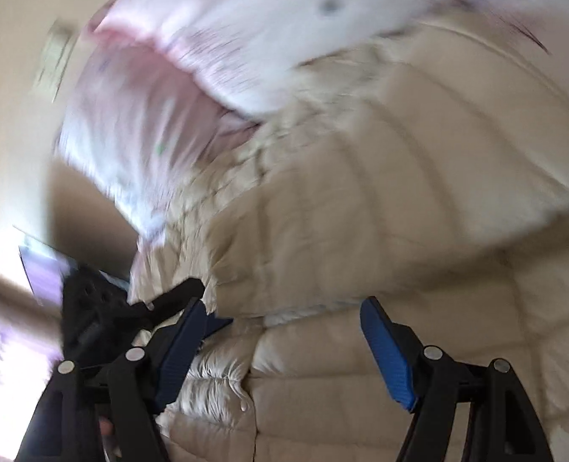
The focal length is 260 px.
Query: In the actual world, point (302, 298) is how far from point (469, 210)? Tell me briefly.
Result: Around 128 mm, point to point.
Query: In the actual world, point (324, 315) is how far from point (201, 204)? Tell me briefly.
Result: Around 297 mm, point to point.
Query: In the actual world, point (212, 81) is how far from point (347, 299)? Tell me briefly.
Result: Around 366 mm, point to point.
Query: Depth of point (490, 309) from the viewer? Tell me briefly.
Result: Maybe 112 mm.
